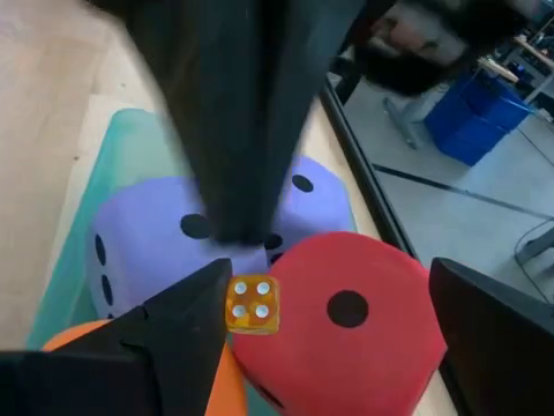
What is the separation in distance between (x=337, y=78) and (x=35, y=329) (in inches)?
22.29

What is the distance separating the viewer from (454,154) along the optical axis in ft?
10.11

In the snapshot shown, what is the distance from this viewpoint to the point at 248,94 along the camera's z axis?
76 millimetres

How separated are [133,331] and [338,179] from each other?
0.794ft

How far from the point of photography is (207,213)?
0.267 feet

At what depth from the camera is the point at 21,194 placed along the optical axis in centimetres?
26.1

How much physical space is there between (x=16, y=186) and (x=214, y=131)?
0.826 ft

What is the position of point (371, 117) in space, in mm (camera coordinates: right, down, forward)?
(742, -711, 2912)

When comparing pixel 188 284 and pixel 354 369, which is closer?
pixel 188 284

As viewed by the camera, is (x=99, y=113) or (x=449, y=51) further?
(x=99, y=113)

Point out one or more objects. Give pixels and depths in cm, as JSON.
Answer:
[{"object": "small yellow die", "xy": [252, 306], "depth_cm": 10.2}, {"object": "red die", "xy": [350, 318], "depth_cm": 15.9}, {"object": "purple-blue die", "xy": [142, 249], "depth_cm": 18.0}]

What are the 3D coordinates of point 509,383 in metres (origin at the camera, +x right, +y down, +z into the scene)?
(0.045, 0.034, 0.070)

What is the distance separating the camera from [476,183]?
2979mm

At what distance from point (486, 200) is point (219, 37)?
127.07 inches

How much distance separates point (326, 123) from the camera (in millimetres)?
540

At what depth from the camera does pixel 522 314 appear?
0.220ft

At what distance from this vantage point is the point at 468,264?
210.7 centimetres

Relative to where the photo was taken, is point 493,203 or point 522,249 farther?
point 493,203
